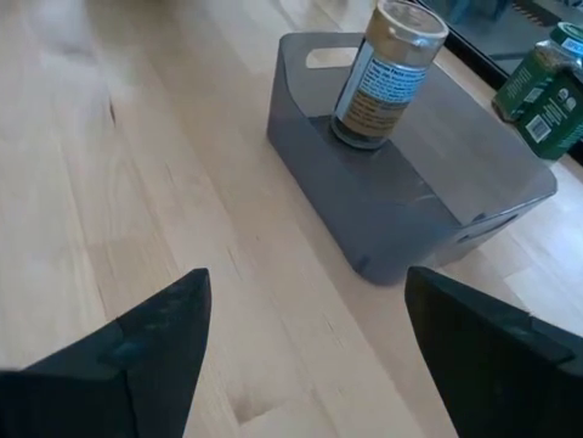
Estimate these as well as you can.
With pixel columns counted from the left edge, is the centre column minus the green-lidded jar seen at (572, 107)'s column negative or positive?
Negative.
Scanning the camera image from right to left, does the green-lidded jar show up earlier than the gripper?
Yes.
